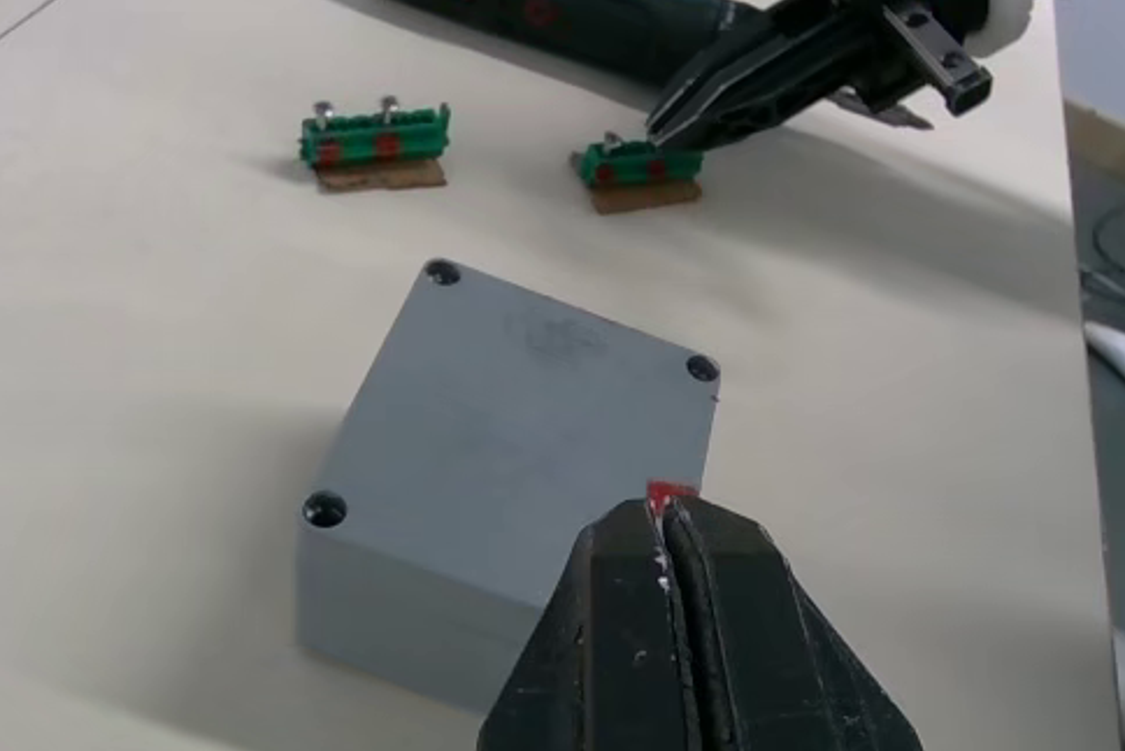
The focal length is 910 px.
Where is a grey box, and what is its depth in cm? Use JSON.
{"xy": [512, 412], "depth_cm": 18.9}
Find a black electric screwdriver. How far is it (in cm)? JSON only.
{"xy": [568, 3], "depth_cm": 34.0}
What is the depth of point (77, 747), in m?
0.174
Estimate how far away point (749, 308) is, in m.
0.307
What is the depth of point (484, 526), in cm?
17.2
